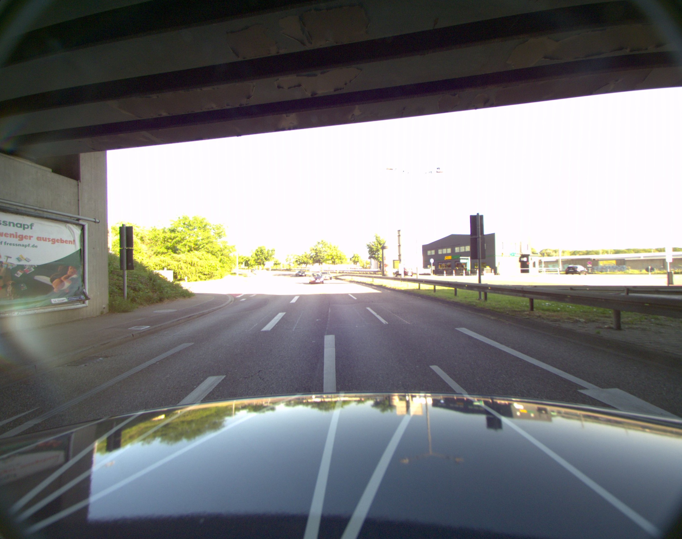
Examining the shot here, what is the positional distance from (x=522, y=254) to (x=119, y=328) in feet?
179

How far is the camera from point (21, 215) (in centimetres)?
634

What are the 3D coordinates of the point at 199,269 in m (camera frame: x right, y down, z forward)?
(-26.39, -0.57, 44.16)

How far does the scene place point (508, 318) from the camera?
6752 millimetres

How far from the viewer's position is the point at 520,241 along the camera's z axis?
43.9 metres

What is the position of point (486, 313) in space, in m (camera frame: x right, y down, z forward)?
(4.52, 1.28, 7.52)

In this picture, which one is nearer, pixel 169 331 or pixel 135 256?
pixel 169 331

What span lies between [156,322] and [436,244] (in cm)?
5362

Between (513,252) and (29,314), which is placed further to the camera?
(513,252)

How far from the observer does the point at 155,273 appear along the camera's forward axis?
1626cm

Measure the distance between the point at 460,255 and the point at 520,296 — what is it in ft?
148

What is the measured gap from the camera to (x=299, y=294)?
57.1 ft

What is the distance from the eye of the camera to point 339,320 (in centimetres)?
801

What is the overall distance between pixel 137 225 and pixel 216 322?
284 ft

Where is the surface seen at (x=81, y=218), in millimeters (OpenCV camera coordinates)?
(-8459, -1738, 7773)

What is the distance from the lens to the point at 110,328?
23.4 ft

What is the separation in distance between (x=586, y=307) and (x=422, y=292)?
9.28 meters

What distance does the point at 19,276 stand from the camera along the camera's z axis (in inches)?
243

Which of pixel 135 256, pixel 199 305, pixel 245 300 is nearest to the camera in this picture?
pixel 199 305

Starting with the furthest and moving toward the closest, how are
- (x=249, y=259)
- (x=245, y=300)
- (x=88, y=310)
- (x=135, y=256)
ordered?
(x=249, y=259), (x=135, y=256), (x=245, y=300), (x=88, y=310)

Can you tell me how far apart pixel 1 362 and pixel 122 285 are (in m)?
6.00

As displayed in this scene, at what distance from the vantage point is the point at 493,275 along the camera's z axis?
34874mm

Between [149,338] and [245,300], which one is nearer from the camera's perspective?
[149,338]
